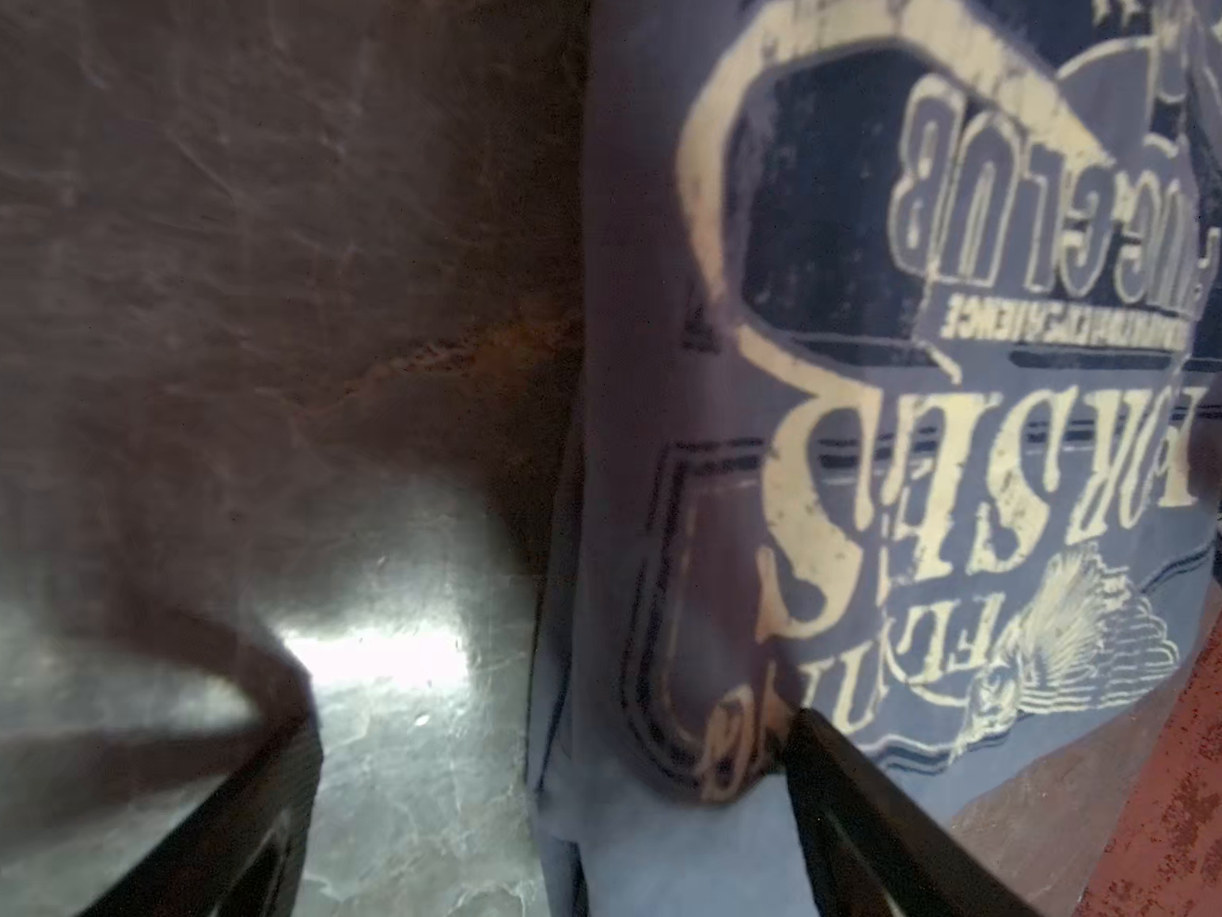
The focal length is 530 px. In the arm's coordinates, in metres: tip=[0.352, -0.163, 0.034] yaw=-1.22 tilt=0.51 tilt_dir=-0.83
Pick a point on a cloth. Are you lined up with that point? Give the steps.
Cloth: at (935, 186)
Where the gripper would land: (494, 658)
Error right in the picture ≈ 0.057 m
Error up in the picture ≈ 0.087 m
Picture right, in the arm's axes = (cos(yaw), sin(yaw)) = (cos(-1.22), sin(-1.22)) = (0.344, -0.939)
Picture up, in the arm's axes = (-sin(yaw), cos(yaw)) = (0.939, 0.344)
Move = error right × picture right + error up × picture up = 0.057 × (0.344, -0.939) + 0.087 × (0.939, 0.344) = (0.101, -0.024) m
Goal = tip + move = (0.352, -0.163) + (0.101, -0.024) = (0.453, -0.187) m
Distance to move = √(0.101² + (-0.024)²) = 0.104 m
Lined up (within 0.02 m)? 0.104 ≥ 0.02, so no
